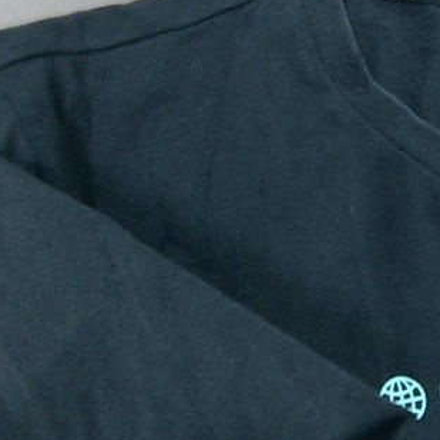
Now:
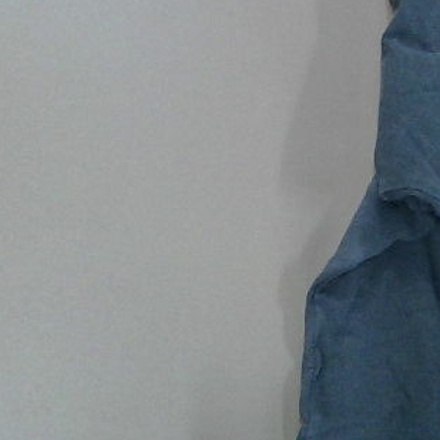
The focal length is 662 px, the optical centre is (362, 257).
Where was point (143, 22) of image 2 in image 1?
out of view
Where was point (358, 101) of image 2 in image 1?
out of view
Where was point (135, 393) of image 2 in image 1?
out of view
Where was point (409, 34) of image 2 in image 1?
out of view
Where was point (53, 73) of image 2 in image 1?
out of view
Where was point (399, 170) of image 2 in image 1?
out of view
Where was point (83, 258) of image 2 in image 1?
out of view
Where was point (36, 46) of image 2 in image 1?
out of view
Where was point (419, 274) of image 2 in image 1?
out of view
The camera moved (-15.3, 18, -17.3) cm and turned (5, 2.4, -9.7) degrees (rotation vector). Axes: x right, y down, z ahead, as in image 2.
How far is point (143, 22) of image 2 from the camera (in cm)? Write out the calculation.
In image 1: out of view, so can't triangulate
Estimated depth ≈ 27.4 cm
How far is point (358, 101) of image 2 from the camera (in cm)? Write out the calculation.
In image 1: out of view, so can't triangulate
Estimated depth ≈ 29.8 cm
